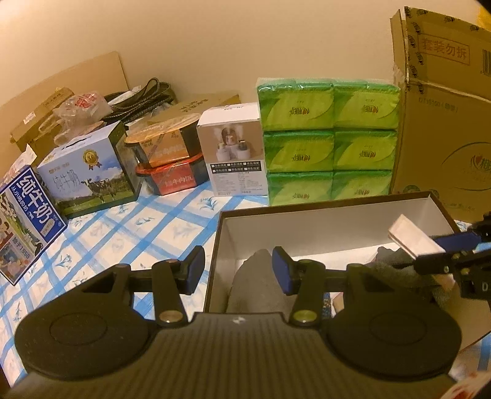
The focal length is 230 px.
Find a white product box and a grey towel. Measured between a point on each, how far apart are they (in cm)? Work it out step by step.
White product box: at (233, 160), depth ~ 47.7 cm
Grey towel: at (255, 285), depth ~ 26.8 cm
Gap across the image ~ 18.8 cm
Depth gap = 47.7 - 26.8 = 20.9 cm
Total distance = sqrt(gap across the image**2 + depth gap**2) = sqrt(18.8**2 + 20.9**2) = 28.1 cm
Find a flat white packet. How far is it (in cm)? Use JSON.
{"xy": [411, 236], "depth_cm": 16.4}
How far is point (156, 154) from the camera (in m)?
0.52
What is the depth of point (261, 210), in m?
0.32
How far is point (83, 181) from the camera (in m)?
0.52
